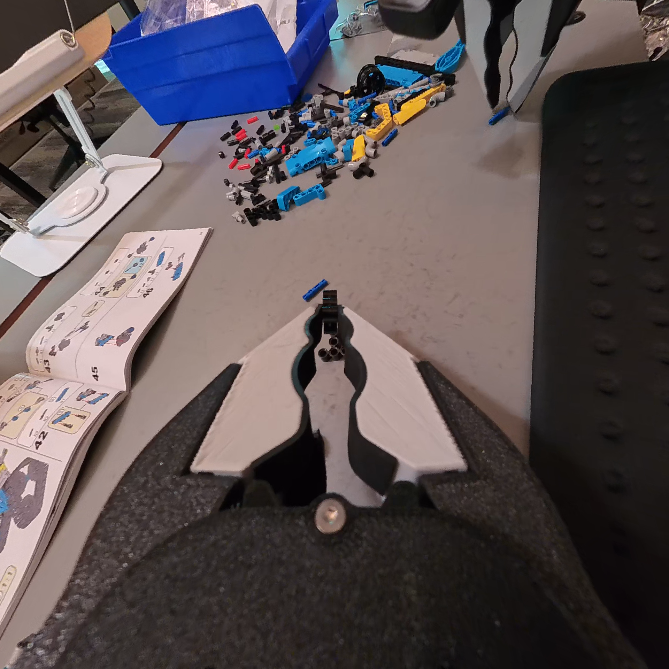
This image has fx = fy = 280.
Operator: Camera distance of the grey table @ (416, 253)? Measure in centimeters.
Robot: 22.6 centimetres.
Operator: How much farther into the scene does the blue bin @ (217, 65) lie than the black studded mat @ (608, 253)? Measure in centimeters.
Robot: 20.2 centimetres.
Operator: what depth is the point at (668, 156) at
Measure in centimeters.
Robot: 18.6 centimetres.
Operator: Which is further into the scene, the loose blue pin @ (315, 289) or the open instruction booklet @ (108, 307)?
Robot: The open instruction booklet.
